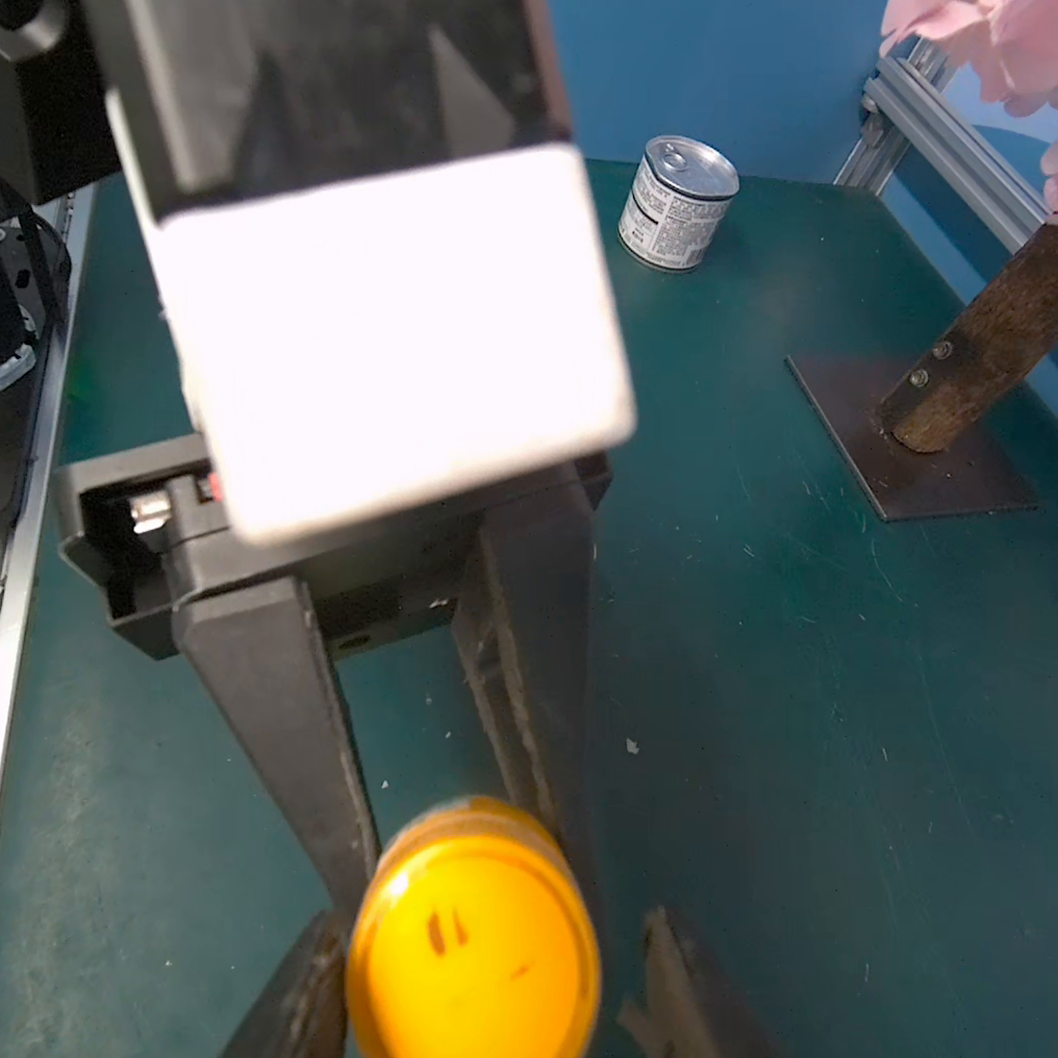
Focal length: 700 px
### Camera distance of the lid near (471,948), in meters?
0.089

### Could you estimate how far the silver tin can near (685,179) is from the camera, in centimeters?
53.0

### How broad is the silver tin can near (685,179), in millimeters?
71

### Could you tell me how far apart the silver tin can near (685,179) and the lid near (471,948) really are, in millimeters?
563

